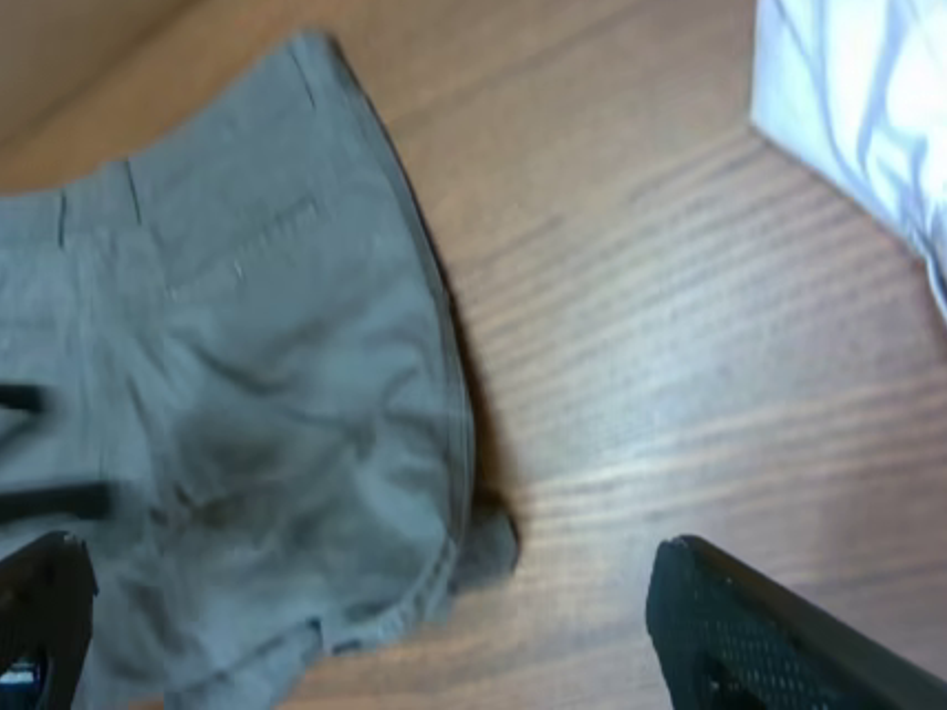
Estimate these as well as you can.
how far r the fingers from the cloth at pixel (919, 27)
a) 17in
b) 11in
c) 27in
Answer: b)
